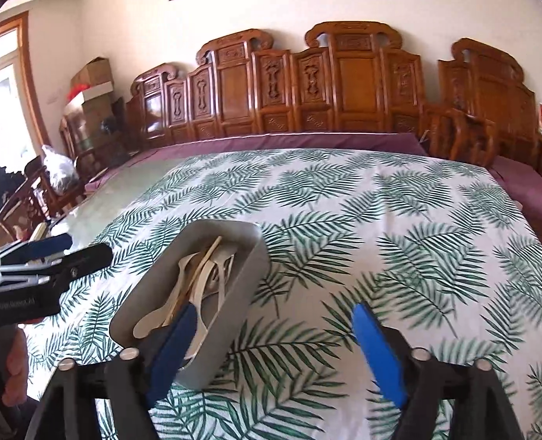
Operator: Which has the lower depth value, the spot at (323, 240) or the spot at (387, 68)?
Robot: spot at (323, 240)
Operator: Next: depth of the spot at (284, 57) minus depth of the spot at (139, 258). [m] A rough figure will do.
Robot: 0.74
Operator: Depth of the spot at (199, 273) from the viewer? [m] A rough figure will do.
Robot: 0.30
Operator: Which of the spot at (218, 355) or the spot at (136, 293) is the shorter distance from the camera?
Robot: spot at (218, 355)
